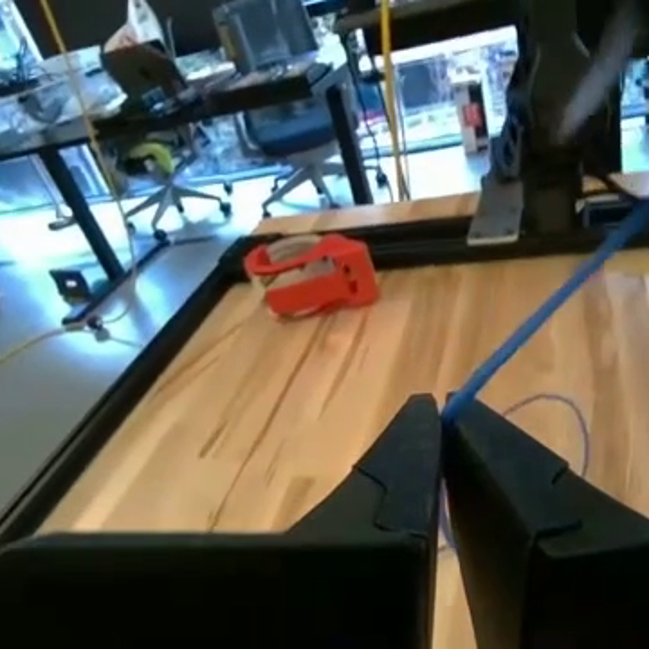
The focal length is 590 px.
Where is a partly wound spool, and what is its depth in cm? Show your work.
Pixel: (310, 271)
Endpoints: (255, 284), (371, 263)
Size in the image = √((371 - 255)² + (284 - 263)²) = 118 px
True size ≈ 11.6 cm
Depth = focal length · true size / size in the image = 590 · 11.6 / 118 = 58.0 cm
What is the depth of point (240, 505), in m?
0.395
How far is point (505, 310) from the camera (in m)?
0.509
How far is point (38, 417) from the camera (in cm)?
210.8
